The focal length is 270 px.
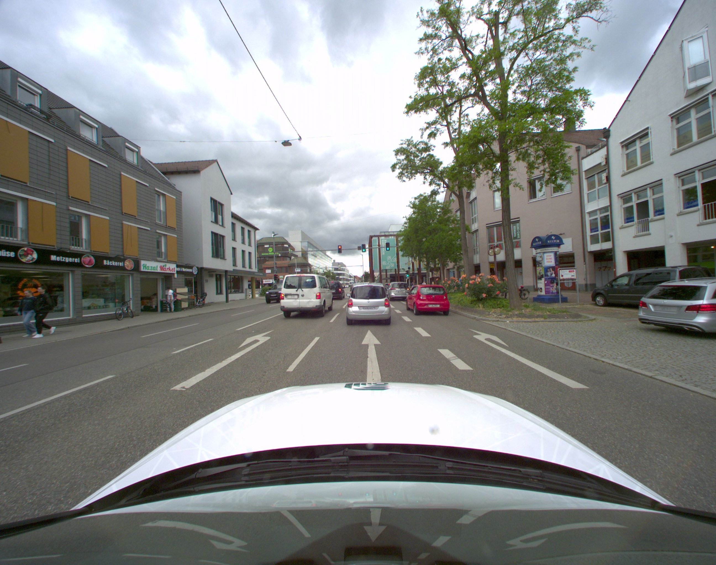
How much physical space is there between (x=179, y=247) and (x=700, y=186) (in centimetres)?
3201

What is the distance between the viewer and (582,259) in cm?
2255

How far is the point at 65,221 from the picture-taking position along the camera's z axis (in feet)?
40.6

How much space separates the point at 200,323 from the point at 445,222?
1878cm

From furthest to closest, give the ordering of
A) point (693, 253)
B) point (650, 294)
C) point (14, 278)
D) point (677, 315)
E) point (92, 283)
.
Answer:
point (92, 283) → point (693, 253) → point (14, 278) → point (650, 294) → point (677, 315)

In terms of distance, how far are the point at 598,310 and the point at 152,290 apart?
29.0 meters

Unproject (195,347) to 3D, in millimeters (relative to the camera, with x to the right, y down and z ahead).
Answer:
(-4120, 1615, 6607)

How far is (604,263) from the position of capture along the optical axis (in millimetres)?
23488

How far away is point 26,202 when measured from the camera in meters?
11.1

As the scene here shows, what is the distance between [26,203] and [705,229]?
31608 millimetres

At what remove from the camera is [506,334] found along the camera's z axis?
790 centimetres

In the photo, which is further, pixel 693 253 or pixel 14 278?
pixel 693 253

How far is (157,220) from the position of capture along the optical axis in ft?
60.1

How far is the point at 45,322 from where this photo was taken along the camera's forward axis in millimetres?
9959

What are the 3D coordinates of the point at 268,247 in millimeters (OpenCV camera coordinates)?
(-27676, -9491, 78100)

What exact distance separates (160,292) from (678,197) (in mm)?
32482

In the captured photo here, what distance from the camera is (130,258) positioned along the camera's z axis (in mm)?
15725

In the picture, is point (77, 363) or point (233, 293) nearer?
point (77, 363)

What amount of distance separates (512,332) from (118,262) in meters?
19.5

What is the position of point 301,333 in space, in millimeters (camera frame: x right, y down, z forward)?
(-1905, 1610, 8254)

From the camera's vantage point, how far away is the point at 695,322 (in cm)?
666

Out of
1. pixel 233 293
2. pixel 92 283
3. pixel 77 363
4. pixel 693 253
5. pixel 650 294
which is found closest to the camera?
pixel 77 363

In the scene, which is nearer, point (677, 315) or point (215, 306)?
point (677, 315)
